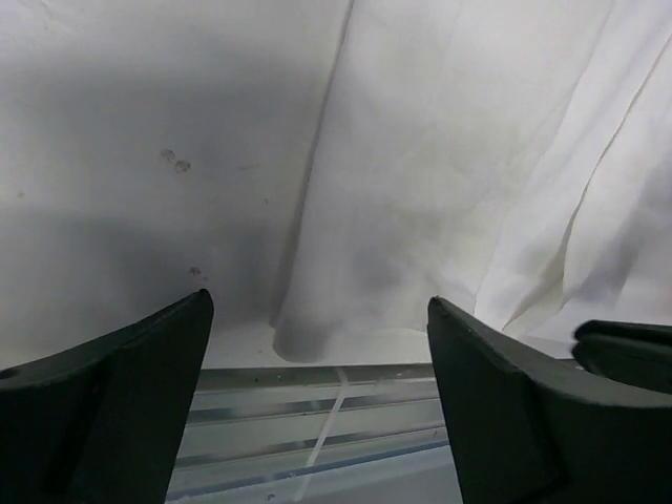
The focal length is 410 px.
The z-distance from the camera to the point at x=204, y=211 is 138 millimeters.
The scene depth at the point at x=105, y=185 is 121 millimeters.
Ranking the point at x=485, y=230 and the point at x=599, y=398 by depth, the farther comes out as the point at x=485, y=230.
